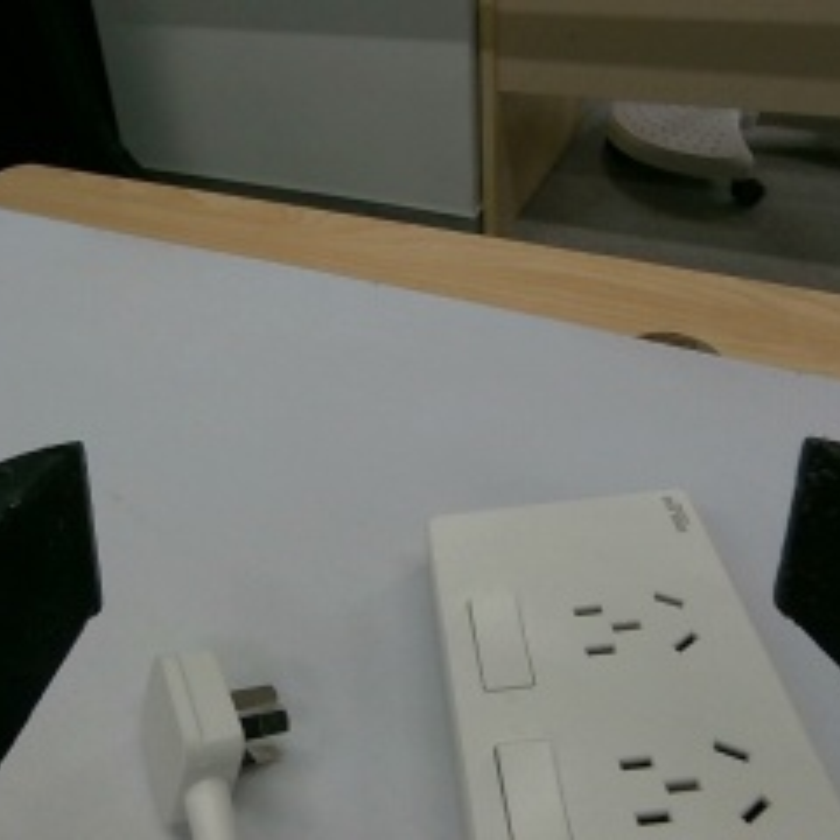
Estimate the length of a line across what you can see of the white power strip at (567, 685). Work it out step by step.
True size ≈ 8.3 cm
Opposite edges: (454, 699), (767, 663)
Size in pixels = √((767 − 454)² + (699 − 663)²) = 315 px
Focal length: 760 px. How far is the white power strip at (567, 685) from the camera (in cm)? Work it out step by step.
Depth = focal length × true size / size in pixels = 760 × 8.3 / 315 = 20.0 cm
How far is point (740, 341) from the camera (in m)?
0.367
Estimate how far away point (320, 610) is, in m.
0.255
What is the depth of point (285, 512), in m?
0.289
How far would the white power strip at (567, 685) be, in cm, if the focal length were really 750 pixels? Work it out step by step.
Depth = focal length × true size / size in pixels = 750 × 8.3 / 315 = 19.8 cm
